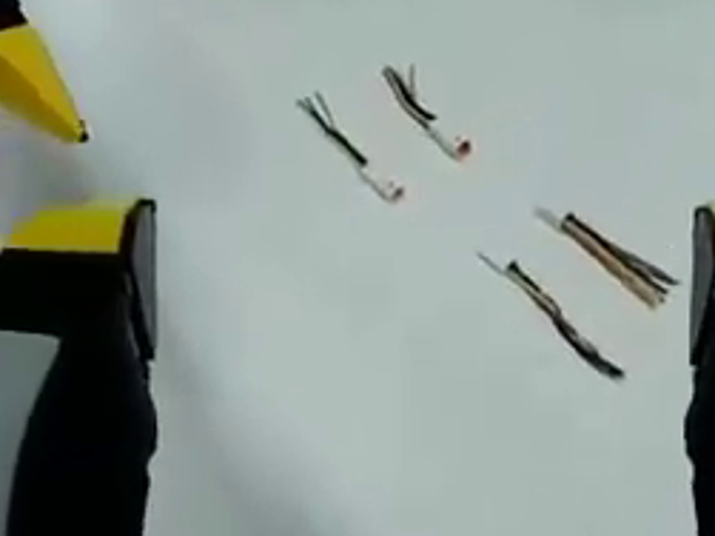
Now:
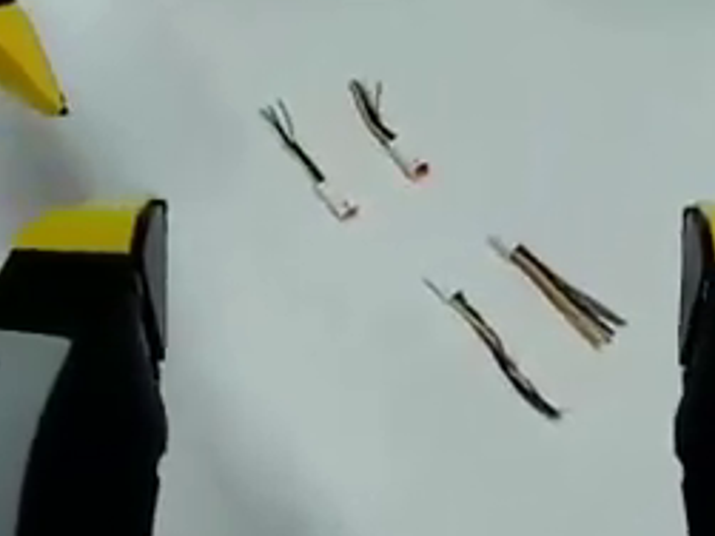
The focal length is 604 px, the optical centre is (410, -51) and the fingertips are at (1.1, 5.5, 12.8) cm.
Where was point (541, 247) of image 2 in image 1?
[587, 216]
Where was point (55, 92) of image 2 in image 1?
[73, 116]
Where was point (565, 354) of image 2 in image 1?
[622, 316]
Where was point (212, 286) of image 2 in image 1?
[241, 279]
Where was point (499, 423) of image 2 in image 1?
[554, 390]
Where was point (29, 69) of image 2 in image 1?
[45, 93]
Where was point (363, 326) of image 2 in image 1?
[419, 303]
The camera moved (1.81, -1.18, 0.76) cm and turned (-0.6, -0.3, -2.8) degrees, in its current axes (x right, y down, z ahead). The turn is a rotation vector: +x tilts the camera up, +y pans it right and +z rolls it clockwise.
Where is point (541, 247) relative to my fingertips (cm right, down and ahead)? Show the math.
Match in image 1: (587, 216)
Lens distortion: significant, but it mostly cancels in the depth
With the camera's turn undone = (587, 216) rotated by (0.6, 0.3, 2.8) degrees = (577, 217)
Shift in x = 577 − 541 = 36 px
Pixels from centre = 577 − 410 = 167 px
Depth = (focal length × move right − pixels from centre × move ahead) / shift = (604 × 1.81 − 167 × 0.76) / 36 = (1093.24 − 126.92) / 36 = 966.32 / 36 = 26.8 cm
Right of the camera ≈ 6.5 cm
Down from the camera ≈ 14.7 cm
From the fingertips = (right, down, depth) − fingertips = (6.5, 14.7, 26.8) − (1.1, 5.5, 12.8) = (5.4, 9.2, 14.0) cm
Between the fingers? no
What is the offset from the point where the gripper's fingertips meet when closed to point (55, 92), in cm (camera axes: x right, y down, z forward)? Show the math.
Match in image 1: (73, 116)
Lens distortion: too large to triangulate
Depth by eye ≈ 20.1 cm
Right of the camera ≈ -13.8 cm
Down from the camera ≈ 5.6 cm
From the fingertips = (right, down, depth) − fingertips = (-13.8, 5.6, 20.1) − (1.1, 5.5, 12.8) = (-14.9, 0.1, 7.3) cm
Between the fingers? no
